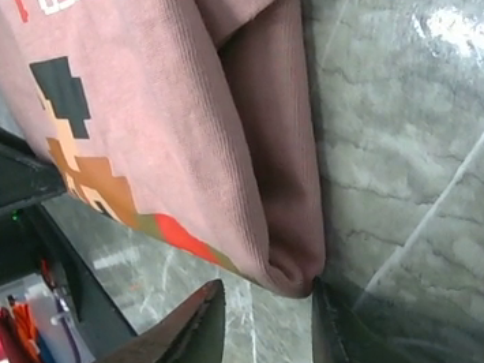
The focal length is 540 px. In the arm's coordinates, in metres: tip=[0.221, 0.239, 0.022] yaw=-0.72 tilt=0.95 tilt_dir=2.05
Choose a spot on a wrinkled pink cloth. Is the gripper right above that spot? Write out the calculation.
Wrinkled pink cloth: pixel (137, 26)
Spot straight below the gripper: (304, 276)
Gap right in the image ≈ -0.023 m
Gap up in the image ≈ 0.070 m
Image right, in the arm's axes = (cos(yaw), sin(yaw)) = (cos(-0.72), sin(-0.72)) = (0.752, -0.659)
Image up, in the arm's axes = (-sin(yaw), cos(yaw)) = (0.659, 0.752)
Move = gap right · image right + gap up · image up = -0.023 · (0.752, -0.659) + 0.070 · (0.659, 0.752) = (0.029, 0.068) m
New position = tip + move = (0.221, 0.239) + (0.029, 0.068) = (0.250, 0.307) m
Distance to move = √(0.029² + 0.068²) = 0.074 m
Lined up (within 0.02 m)? 0.074 ≥ 0.02, so no
